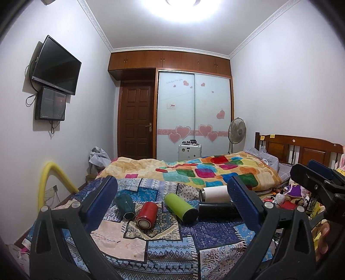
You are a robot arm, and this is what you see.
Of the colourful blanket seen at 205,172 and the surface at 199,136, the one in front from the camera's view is the colourful blanket seen at 205,172.
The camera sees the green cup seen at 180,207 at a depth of 1.4 feet.
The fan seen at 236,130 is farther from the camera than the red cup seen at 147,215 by 5.2 feet.
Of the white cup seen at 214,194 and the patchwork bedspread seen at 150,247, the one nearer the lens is the patchwork bedspread.
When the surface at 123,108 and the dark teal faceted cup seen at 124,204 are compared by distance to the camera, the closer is the dark teal faceted cup seen at 124,204.
